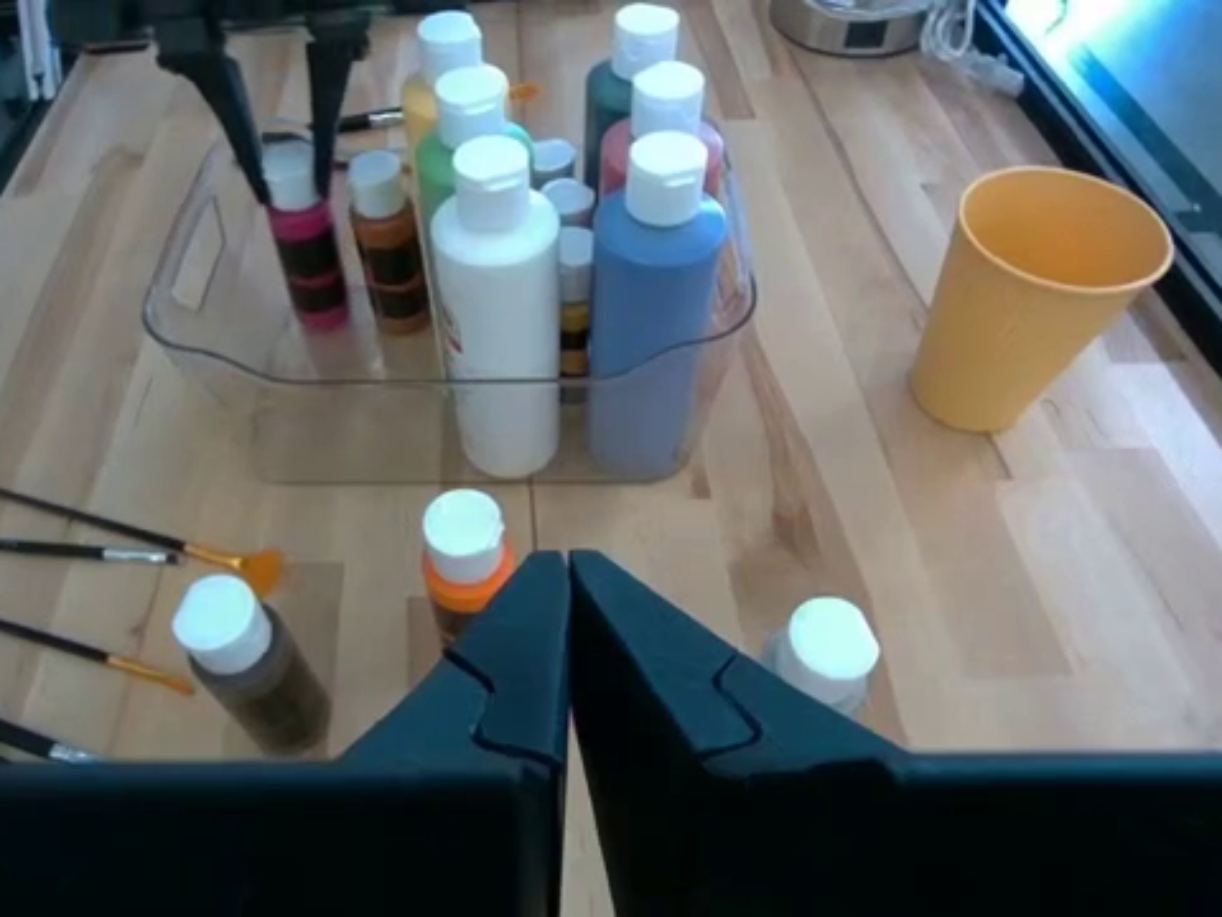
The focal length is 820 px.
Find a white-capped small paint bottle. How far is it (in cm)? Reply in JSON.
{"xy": [821, 653], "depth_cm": 24.3}
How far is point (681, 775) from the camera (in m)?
0.064
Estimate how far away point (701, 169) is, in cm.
27.8
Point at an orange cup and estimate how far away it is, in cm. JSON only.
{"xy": [1057, 245], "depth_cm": 37.6}
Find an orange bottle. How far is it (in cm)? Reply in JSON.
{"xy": [469, 561], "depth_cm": 27.4}
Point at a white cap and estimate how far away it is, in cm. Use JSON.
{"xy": [220, 620], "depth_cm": 26.1}
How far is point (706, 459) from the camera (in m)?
0.410
